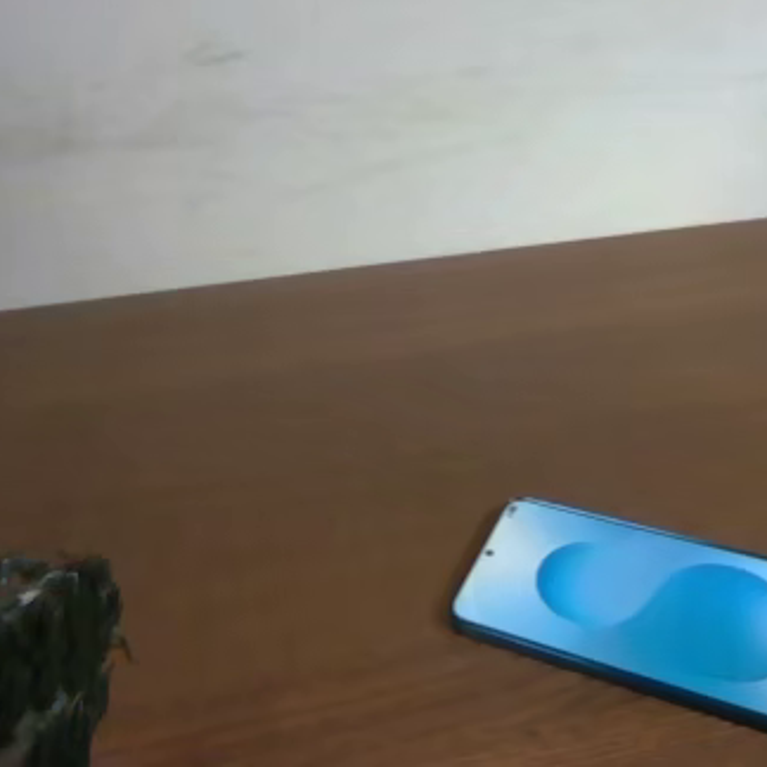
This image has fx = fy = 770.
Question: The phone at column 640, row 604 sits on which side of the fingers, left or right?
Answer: right

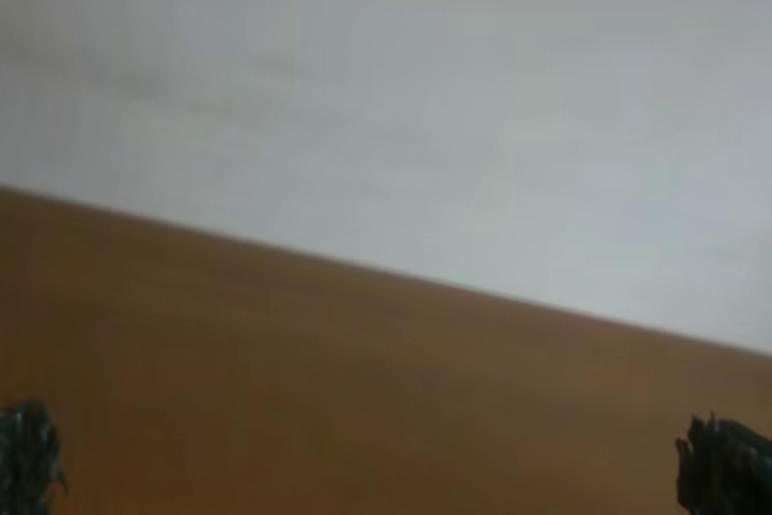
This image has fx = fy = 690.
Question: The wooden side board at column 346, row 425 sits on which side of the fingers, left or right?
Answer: left

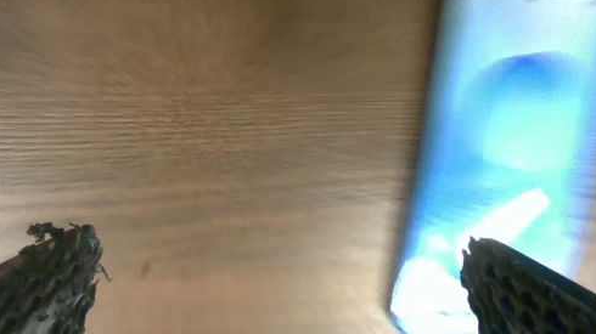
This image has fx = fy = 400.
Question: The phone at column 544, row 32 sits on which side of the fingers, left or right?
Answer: right

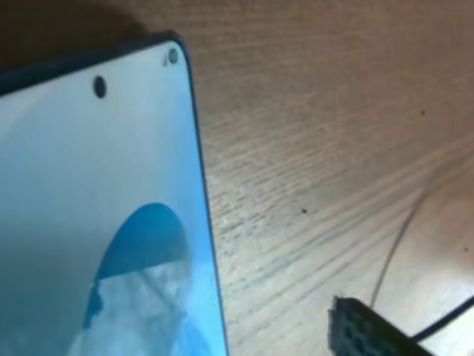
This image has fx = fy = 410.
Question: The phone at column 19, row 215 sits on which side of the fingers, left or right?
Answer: left

